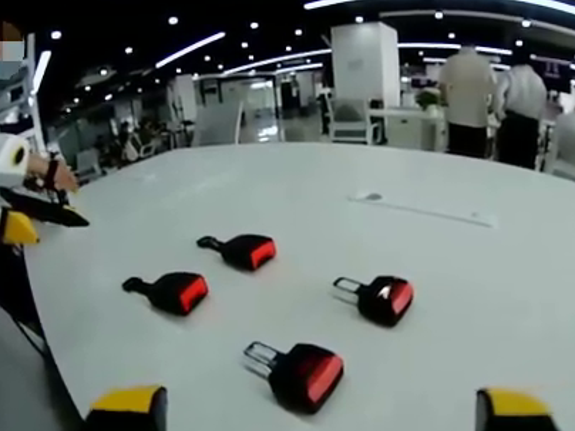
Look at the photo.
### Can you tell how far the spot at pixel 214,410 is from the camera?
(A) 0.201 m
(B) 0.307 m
A

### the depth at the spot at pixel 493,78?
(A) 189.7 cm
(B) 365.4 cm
A

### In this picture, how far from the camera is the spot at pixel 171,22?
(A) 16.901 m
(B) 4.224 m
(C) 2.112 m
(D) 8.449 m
B

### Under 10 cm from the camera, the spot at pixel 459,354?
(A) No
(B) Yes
A

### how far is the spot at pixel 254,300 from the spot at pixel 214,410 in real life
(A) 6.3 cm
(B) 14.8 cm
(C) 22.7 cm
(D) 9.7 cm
B

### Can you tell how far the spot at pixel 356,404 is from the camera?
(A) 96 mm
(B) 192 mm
B

